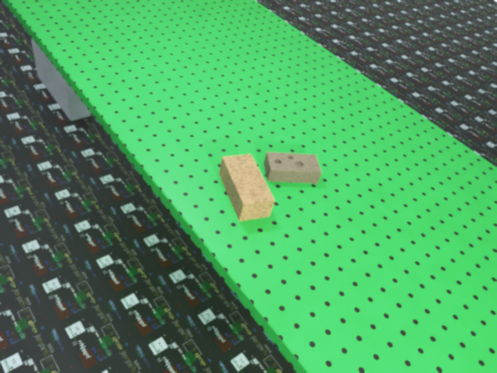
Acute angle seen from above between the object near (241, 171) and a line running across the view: 70 degrees
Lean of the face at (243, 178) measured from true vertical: 90 degrees
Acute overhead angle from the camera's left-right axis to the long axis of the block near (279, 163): 7 degrees
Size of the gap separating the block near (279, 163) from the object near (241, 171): 30 millimetres
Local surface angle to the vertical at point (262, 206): 1 degree
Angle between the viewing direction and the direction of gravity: 46 degrees
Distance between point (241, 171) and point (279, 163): 100 millimetres
